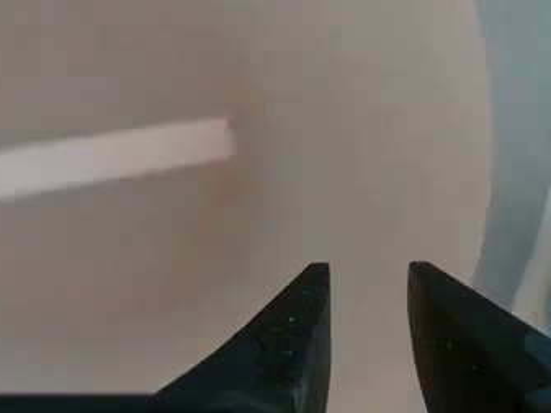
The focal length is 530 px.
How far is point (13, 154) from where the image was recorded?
149mm

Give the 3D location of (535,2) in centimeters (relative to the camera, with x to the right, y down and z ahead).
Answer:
(8.9, -7.0, 17.1)

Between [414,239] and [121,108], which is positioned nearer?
[121,108]

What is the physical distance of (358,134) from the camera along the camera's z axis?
165 millimetres

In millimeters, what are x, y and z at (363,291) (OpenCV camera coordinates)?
(29, 27, 171)

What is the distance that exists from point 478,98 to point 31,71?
13.5 centimetres

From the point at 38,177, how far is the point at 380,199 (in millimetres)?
100

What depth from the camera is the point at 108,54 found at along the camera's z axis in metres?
0.151

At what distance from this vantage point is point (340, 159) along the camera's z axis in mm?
165

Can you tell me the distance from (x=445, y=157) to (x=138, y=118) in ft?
0.319

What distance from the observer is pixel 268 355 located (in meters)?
0.068

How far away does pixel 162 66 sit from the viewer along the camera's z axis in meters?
0.153

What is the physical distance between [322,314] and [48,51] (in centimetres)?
11.1

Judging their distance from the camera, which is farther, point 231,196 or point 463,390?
point 231,196

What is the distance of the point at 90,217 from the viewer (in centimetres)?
15.5

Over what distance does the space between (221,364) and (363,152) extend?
11.2 centimetres

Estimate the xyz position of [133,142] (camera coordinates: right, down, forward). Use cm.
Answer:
(-4.0, -1.8, 15.4)

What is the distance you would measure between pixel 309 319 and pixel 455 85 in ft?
0.396

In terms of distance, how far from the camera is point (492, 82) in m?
0.172

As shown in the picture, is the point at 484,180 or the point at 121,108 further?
the point at 484,180

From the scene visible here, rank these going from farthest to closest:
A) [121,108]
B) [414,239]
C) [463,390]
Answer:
[414,239] → [121,108] → [463,390]

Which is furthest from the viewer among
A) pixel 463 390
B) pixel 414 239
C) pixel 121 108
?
pixel 414 239

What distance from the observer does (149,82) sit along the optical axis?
0.153 meters
